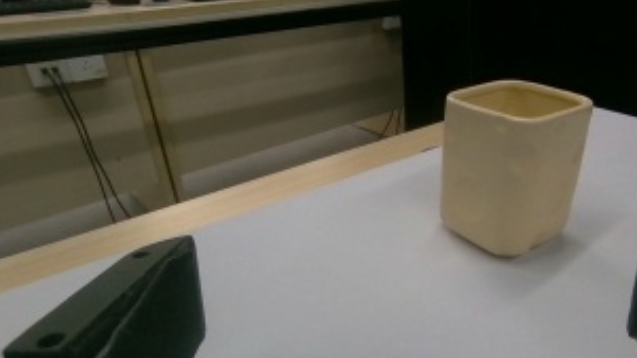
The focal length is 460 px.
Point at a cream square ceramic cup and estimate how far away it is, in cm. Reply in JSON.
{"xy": [515, 121], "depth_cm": 28.3}
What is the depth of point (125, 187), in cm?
136.8
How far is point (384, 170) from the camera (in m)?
0.477
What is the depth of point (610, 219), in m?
0.387
